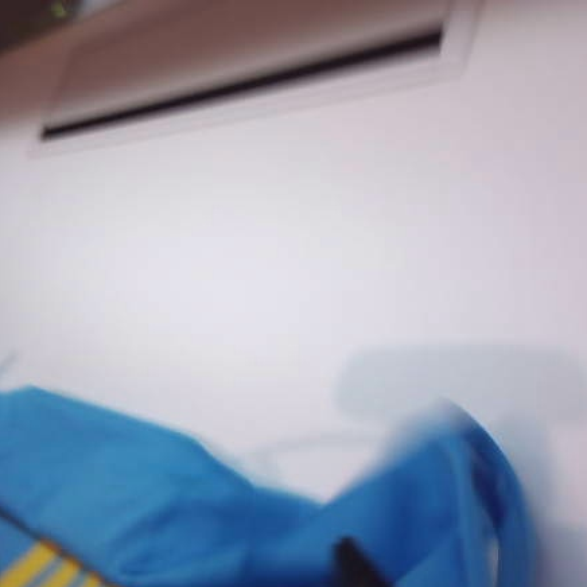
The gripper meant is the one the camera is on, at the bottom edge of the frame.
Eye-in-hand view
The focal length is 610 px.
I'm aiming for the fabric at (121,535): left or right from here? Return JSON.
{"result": "left"}

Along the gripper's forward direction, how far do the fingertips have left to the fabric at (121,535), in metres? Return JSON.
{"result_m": 0.110}

